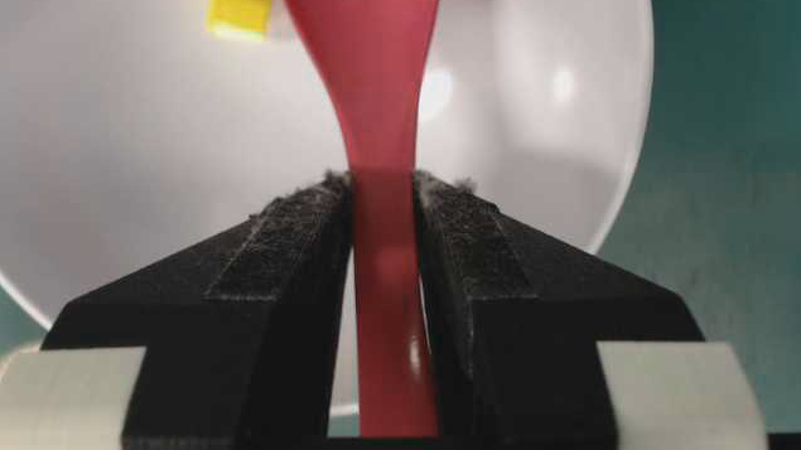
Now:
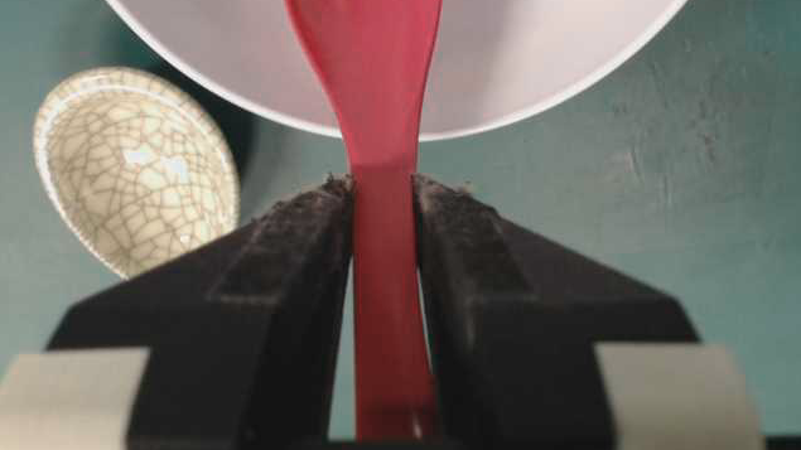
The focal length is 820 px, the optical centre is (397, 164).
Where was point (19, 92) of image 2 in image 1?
out of view
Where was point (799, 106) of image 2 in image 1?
[772, 346]
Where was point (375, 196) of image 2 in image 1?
moved
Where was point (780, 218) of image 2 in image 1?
out of view
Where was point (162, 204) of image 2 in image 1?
out of view
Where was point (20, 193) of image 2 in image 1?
out of view
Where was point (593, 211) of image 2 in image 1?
out of view
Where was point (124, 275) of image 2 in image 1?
out of view
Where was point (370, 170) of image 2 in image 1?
moved
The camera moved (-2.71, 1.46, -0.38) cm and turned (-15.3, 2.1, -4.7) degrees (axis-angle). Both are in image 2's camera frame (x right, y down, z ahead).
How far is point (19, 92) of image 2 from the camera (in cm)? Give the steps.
In image 1: out of view, so can't triangulate
Depth ≈ 28.2 cm
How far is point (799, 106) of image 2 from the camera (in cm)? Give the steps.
In image 1: (772, 346)
Lens distortion: small
Corrected for the turn = (772, 346) rotated by (15.3, -2.1, 4.7) degrees = (720, 151)
Disparity in x = 720 − 799 = -79 px
Pixels from centre = 720 − 397 = 323 px
Depth = (focal length × move right − pixels from centre × move ahead) / disparity = (820 × (-2.71) − 323 × (-0.38)) / (-79) = (-2222.2 − (-122.74)) / (-79) = -2099.46 / (-79) = 26.6 cm
